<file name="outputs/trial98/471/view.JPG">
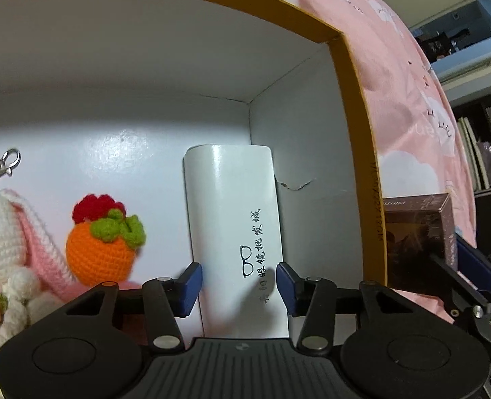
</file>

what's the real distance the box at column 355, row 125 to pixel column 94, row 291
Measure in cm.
16 cm

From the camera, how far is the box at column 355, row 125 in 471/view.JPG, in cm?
14 cm

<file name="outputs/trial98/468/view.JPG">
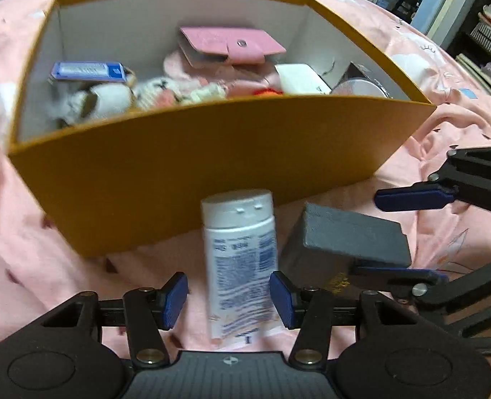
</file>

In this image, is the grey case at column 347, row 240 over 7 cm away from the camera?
Yes

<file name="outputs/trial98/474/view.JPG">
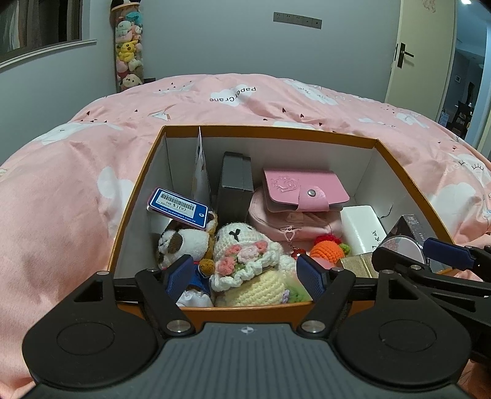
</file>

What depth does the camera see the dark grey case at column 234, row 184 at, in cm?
24 cm

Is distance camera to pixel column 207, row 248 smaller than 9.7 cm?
No

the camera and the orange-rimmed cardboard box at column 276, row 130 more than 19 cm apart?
Yes

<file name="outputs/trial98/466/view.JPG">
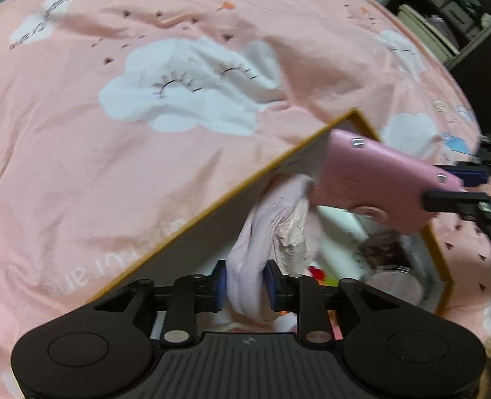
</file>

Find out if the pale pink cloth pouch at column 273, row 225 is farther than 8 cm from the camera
Yes

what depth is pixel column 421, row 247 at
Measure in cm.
20 cm

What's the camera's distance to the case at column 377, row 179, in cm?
14 cm

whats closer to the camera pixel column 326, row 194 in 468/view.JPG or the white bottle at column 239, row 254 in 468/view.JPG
The white bottle at column 239, row 254 in 468/view.JPG

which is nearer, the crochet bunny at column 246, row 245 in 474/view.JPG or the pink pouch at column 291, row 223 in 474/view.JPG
The crochet bunny

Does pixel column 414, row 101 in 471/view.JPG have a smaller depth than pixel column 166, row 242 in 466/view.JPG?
No

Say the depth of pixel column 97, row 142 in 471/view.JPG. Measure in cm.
15 cm

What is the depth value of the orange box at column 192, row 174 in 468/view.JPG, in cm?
13 cm

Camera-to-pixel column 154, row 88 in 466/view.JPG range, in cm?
24 cm

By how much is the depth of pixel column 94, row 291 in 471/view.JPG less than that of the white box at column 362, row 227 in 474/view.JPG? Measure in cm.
19 cm

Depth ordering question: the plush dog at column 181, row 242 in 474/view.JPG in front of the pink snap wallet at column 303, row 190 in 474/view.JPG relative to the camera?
Yes

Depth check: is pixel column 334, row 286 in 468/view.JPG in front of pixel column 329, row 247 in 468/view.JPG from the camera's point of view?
No

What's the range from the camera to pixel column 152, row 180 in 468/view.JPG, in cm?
12 cm

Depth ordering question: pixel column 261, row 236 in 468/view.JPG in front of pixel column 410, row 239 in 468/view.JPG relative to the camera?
Yes

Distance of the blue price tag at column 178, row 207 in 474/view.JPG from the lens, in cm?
22 cm

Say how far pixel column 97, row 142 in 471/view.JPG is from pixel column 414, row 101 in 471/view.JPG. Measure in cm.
46 cm

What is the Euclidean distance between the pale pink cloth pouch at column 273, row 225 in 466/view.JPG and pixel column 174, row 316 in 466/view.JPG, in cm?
9 cm

